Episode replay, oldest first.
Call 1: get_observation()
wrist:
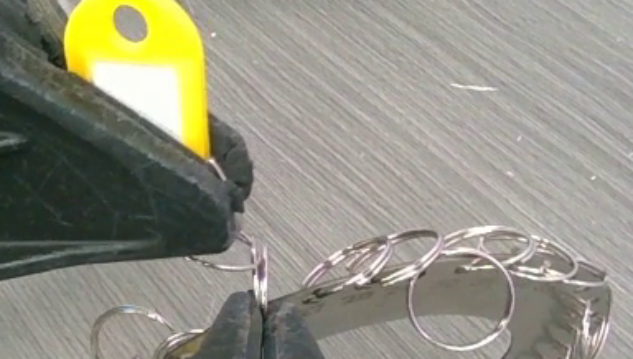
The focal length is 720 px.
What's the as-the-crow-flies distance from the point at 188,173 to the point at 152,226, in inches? 0.5 inches.
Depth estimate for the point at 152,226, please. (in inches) 4.6 inches.
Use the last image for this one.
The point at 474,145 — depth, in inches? 15.4 inches.
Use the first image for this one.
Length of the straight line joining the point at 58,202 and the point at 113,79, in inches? 0.9 inches.
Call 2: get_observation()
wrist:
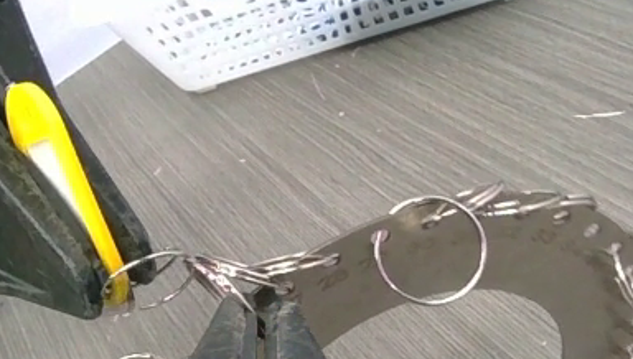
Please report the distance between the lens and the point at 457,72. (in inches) 18.4 inches.
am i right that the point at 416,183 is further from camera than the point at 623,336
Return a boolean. True
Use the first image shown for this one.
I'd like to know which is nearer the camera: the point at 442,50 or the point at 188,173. The point at 188,173.
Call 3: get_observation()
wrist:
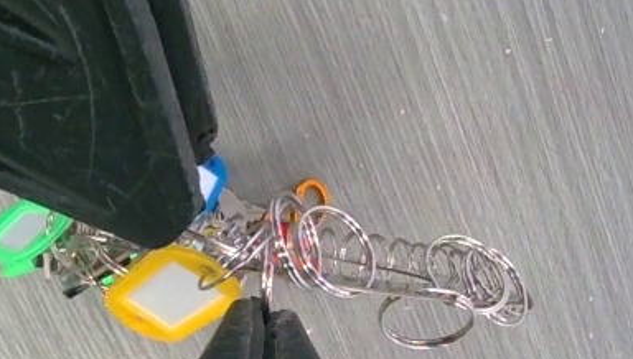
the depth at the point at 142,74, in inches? 3.7 inches.
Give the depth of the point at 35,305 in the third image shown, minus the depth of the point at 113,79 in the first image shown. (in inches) 7.8 inches.
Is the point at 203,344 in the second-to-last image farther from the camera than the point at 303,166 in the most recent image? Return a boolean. False
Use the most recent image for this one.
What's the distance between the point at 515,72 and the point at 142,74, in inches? 13.0 inches.
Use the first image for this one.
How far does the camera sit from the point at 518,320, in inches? 6.8 inches.
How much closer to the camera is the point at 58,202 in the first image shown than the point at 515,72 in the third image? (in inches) 10.9 inches.
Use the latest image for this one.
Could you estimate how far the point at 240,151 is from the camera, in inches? 13.5 inches.
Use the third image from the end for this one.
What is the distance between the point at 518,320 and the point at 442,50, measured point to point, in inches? 11.2 inches.
